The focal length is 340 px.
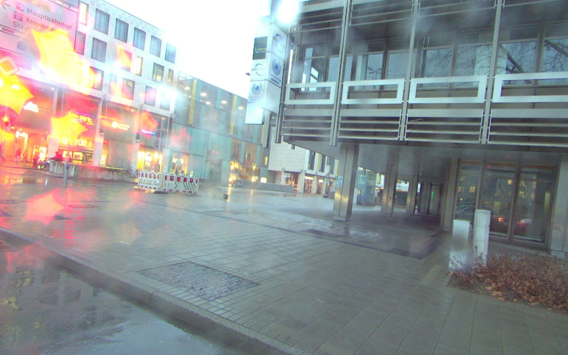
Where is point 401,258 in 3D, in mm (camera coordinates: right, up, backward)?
(2727, -1809, -7746)

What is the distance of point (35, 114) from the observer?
43.4 m

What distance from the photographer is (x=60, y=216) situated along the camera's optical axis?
29.0 ft

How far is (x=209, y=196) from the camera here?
74.4 feet

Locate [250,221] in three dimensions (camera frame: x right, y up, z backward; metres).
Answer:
(-1.07, -1.39, -11.19)

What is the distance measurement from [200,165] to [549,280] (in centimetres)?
2276

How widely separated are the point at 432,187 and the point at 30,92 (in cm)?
4700

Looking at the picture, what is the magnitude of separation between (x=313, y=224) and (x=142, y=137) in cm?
4877

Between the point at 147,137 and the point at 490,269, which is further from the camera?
the point at 147,137

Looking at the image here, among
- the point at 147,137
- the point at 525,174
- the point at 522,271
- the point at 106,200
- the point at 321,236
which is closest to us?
the point at 522,271

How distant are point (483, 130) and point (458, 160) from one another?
336cm

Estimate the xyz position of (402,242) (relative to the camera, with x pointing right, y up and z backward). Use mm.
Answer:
(3536, -1870, -9995)

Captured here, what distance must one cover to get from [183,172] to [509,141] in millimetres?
16199

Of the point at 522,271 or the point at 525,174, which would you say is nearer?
the point at 522,271

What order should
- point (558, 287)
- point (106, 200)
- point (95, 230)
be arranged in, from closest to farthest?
point (558, 287) < point (95, 230) < point (106, 200)

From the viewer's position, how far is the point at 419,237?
11.6m

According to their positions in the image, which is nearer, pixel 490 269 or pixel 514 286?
pixel 514 286

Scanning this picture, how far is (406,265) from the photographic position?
23.0 feet

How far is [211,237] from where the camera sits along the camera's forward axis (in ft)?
25.3

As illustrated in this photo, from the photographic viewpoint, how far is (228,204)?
16.4 meters

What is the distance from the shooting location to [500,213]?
13.5 meters

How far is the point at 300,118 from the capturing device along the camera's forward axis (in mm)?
14870

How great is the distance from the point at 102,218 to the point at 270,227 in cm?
445
